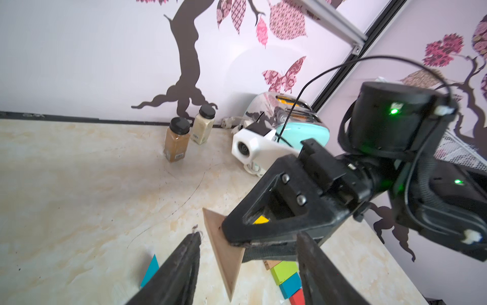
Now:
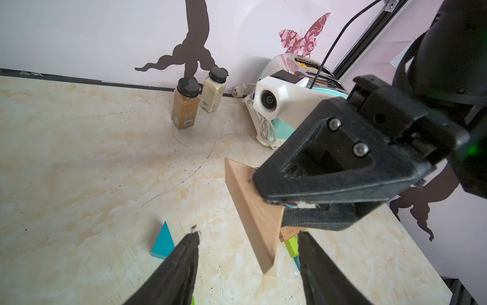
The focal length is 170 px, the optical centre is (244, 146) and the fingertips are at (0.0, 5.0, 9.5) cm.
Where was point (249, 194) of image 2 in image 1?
[218, 239]
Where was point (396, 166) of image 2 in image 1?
[322, 214]
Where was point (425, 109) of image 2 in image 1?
[343, 170]
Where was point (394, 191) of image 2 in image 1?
[324, 231]
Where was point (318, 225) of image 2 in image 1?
[277, 258]
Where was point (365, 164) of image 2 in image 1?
[303, 211]
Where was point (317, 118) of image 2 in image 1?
[272, 173]
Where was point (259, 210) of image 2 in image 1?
[225, 251]
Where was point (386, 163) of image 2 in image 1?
[315, 211]
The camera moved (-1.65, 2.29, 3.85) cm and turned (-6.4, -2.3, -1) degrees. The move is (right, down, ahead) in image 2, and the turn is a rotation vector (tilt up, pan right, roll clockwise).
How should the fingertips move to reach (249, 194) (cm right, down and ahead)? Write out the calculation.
Match in image 1: (218, 239)
Lens distortion: small
With the camera's turn undone = (218, 239) rotated by (6.4, 2.3, 1) degrees = (225, 215)
Shift in x = 225 - 249 = -24 px
Pixels from centre = 225 - 244 = -19 px
Depth = (focal length * move right - pixels from centre * move ahead) / shift = (170 * (-1.65) - (-19) * 3.85) / (-24) = (-280.5 - (-73.15)) / (-24) = -207.35 / (-24) = 8.6 cm
Right of the camera = (x - centre x) * depth / focal length = (249 - 244) * 8.6 / 170 = 0.3 cm
Down from the camera = (y - centre y) * depth / focal length = (194 - 146) * 8.6 / 170 = 2.4 cm
Offset = (right, down, depth) - fingertips = (0.3, 2.4, 8.6) - (0.0, 5.0, 9.5) = (0.3, -2.6, -0.9) cm
Between the fingers? no
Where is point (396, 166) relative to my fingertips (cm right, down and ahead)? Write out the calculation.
Match in image 1: (322, 214)
Lens distortion: small
With the camera's turn undone = (322, 214) rotated by (6.4, 2.3, 1) degrees = (326, 195)
Shift in x = 326 - 396 = -70 px
Pixels from centre = 326 - 244 = 82 px
Depth = (focal length * move right - pixels from centre * move ahead) / shift = (170 * (-1.65) - 82 * 3.85) / (-70) = (-280.5 - 315.7) / (-70) = -596.2 / (-70) = 8.5 cm
Right of the camera = (x - centre x) * depth / focal length = (396 - 244) * 8.5 / 170 = 7.6 cm
Down from the camera = (y - centre y) * depth / focal length = (166 - 146) * 8.5 / 170 = 1.0 cm
Offset = (right, down, depth) - fingertips = (7.6, 1.0, 8.5) - (0.0, 5.0, 9.5) = (7.6, -4.0, -1.0) cm
Between the fingers? no
